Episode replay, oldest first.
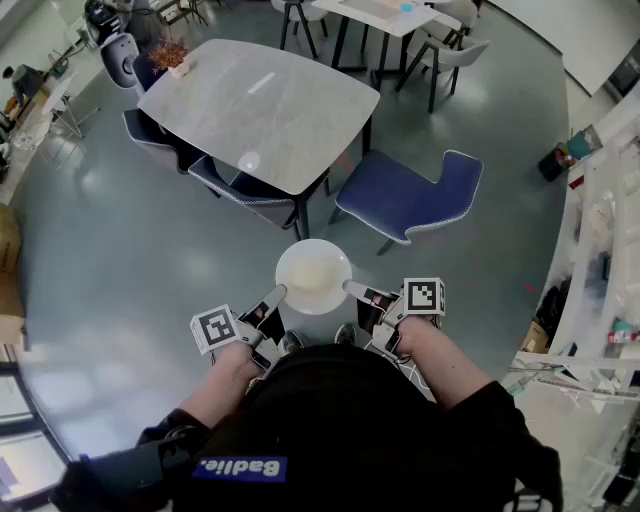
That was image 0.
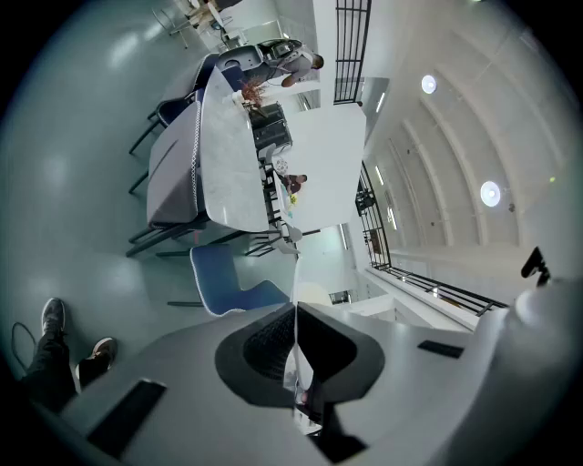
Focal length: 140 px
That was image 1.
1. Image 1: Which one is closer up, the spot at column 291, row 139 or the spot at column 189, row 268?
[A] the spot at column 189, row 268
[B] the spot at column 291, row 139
A
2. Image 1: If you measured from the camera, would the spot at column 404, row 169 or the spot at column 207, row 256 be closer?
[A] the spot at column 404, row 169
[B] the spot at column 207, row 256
B
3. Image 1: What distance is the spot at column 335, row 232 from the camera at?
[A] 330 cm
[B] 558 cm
B
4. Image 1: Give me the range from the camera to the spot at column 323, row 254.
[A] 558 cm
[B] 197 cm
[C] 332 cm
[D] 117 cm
A
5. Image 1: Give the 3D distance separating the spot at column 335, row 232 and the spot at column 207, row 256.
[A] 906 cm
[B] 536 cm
B
